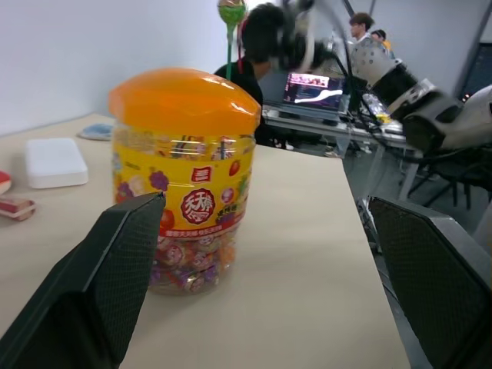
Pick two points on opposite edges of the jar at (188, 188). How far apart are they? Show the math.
Actual size ≈ 21.6 cm
Opposite edges: (182, 68), (194, 292)
Size in pixels = √((194 − 182)² + (292 − 68)²) = 224 px
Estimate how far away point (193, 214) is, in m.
0.271
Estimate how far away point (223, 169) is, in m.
0.263
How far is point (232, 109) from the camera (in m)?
0.251
